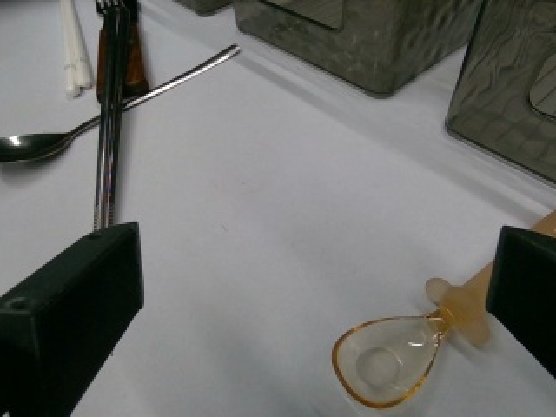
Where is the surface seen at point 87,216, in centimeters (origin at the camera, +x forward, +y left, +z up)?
(18.8, 9.5, -0.4)

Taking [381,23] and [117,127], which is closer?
[381,23]

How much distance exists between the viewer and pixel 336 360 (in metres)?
0.12

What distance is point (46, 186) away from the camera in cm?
20.4

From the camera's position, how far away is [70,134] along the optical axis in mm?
227

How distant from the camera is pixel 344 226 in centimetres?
17.3

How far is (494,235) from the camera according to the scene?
0.540ft

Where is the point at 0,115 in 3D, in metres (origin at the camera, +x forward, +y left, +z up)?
(0.251, 0.186, 0.063)

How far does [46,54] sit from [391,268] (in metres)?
0.32

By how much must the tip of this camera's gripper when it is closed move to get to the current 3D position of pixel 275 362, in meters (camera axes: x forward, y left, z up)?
(0.024, 0.009, -0.049)

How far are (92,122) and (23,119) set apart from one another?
0.05 m

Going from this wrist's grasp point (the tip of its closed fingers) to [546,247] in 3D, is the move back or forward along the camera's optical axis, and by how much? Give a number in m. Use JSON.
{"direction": "back", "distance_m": 0.040}

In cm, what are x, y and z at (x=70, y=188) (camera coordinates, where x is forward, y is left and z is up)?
(20.2, 11.2, 1.1)

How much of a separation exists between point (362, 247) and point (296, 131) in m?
0.09

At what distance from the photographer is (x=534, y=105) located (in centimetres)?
16.8

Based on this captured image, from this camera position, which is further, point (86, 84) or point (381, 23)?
point (86, 84)

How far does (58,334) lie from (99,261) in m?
0.01

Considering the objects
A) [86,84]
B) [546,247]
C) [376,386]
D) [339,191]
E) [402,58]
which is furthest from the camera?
[86,84]

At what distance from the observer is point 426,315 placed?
0.14 m

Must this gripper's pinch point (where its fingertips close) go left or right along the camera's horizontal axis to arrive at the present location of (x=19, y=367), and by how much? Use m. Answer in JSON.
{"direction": "left", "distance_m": 0.047}

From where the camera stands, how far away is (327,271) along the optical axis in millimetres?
159

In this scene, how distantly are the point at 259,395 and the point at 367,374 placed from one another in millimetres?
38

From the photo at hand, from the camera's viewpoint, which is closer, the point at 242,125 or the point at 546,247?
the point at 546,247

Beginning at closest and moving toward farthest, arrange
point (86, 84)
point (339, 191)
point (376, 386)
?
point (376, 386), point (339, 191), point (86, 84)

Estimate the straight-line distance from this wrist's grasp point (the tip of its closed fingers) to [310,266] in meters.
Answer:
0.05

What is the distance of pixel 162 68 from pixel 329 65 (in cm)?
12.2

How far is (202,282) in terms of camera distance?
0.524 ft
